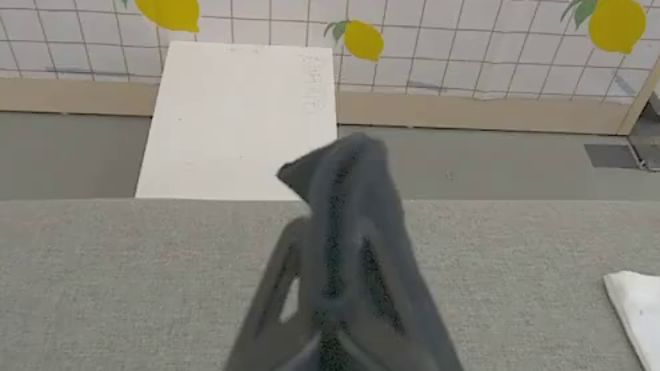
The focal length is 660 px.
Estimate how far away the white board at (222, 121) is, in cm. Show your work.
Physical span ≈ 21.9 cm
Edge pixels: (153, 118), (335, 127)
Span in pixels = sqrt((335 - 153)^2 + (127 - 118)^2) = 182 px
Depth = focal length * physical span / span in pixels = 660 * 21.9 / 182 = 79.4 cm
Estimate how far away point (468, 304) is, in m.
0.375
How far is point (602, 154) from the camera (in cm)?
99.9
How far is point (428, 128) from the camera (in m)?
1.011
